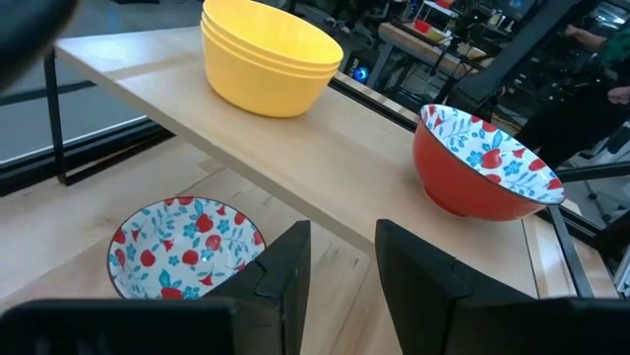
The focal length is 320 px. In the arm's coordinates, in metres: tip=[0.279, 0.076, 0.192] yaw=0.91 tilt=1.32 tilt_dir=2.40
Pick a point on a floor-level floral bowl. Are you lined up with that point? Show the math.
Floor-level floral bowl: at (187, 241)
Spot straight below the gripper: below the image
Offset right in the image ≈ -0.084 m
Offset up in the image ≈ 0.137 m
Image right, in the arm's axes = (cos(yaw), sin(yaw)) = (cos(0.91), sin(0.91)) = (0.614, 0.790)
Image up, in the arm's axes = (-sin(yaw), cos(yaw)) = (-0.790, 0.614)
Move = offset right × image right + offset up × image up = -0.084 × (0.614, 0.790) + 0.137 × (-0.790, 0.614) = (-0.160, 0.018) m
New position = tip + move = (0.279, 0.076) + (-0.160, 0.018) = (0.119, 0.094) m
Distance to move = √((-0.160)² + 0.018²) = 0.161 m
Lined up (within 0.02 m)? 0.161 ≥ 0.02, so no
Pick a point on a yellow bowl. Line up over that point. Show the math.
Yellow bowl: at (272, 93)
Spot straight below the gripper: below the image
Offset right in the image ≈ -0.041 m
Offset up in the image ≈ 0.160 m
Image right, in the arm's axes = (cos(yaw), sin(yaw)) = (cos(0.91), sin(0.91)) = (0.614, 0.790)
Image up, in the arm's axes = (-sin(yaw), cos(yaw)) = (-0.790, 0.614)
Move = offset right × image right + offset up × image up = -0.041 × (0.614, 0.790) + 0.160 × (-0.790, 0.614) = (-0.152, 0.066) m
New position = tip + move = (0.279, 0.076) + (-0.152, 0.066) = (0.127, 0.142) m
Distance to move = √((-0.152)² + 0.066²) = 0.166 m
Already lined up (within 0.02 m)? 0.166 ≥ 0.02, so no
